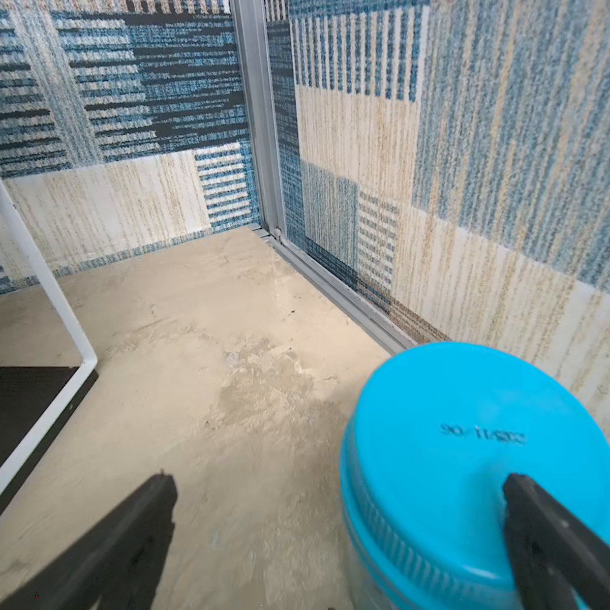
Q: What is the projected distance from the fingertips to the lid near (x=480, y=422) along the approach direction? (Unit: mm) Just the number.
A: 30
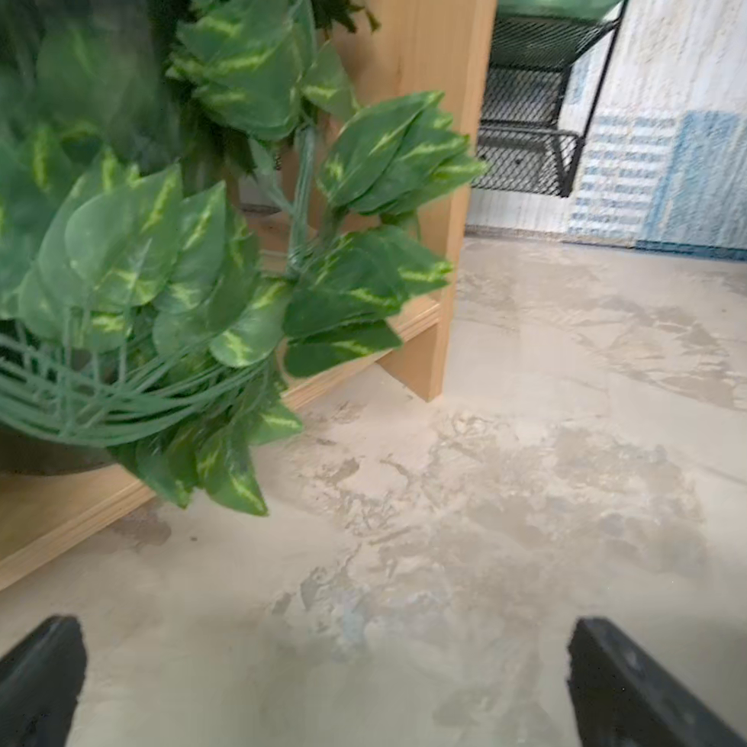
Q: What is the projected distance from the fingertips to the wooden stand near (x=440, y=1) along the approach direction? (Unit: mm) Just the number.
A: 186
